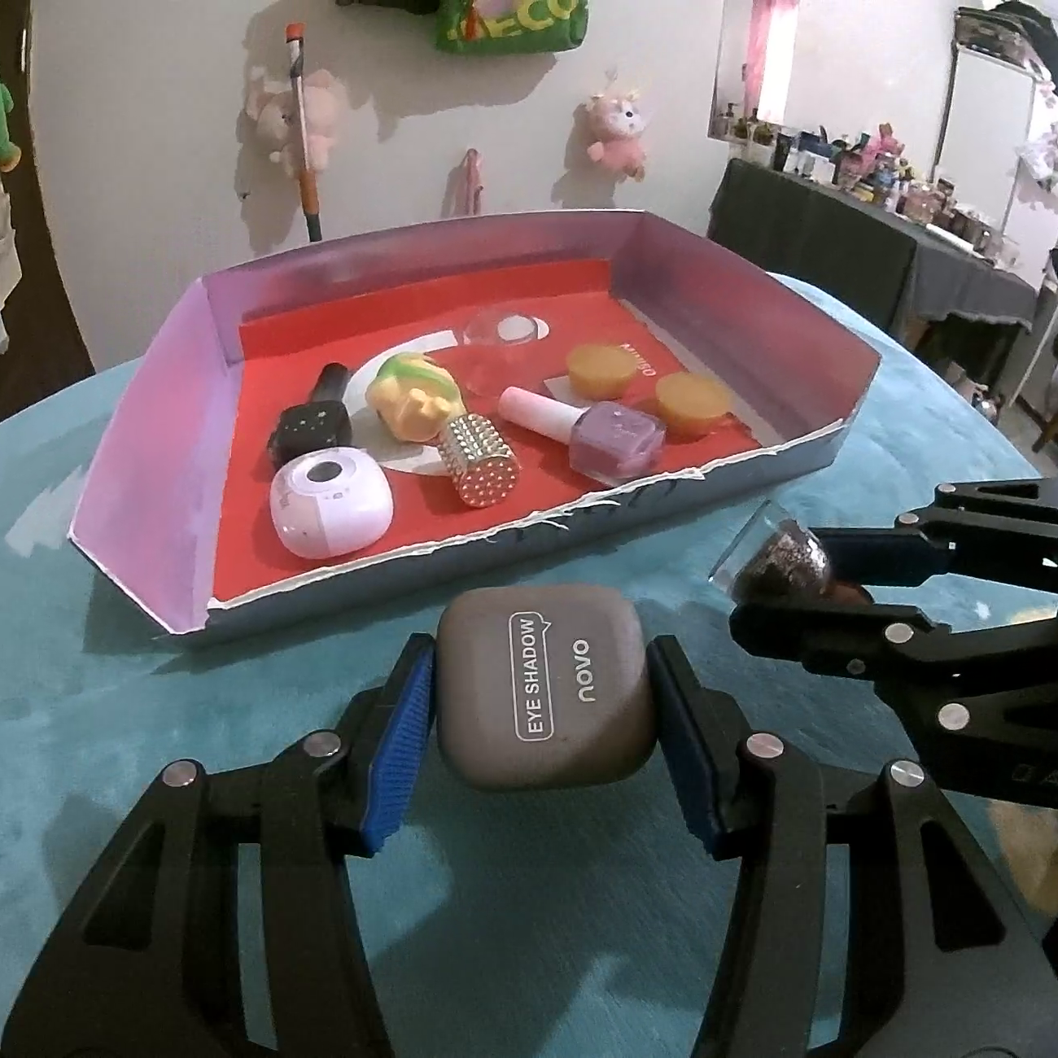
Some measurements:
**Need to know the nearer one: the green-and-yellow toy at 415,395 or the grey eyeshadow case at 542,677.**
the grey eyeshadow case

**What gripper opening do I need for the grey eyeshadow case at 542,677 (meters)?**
roughly 0.046m

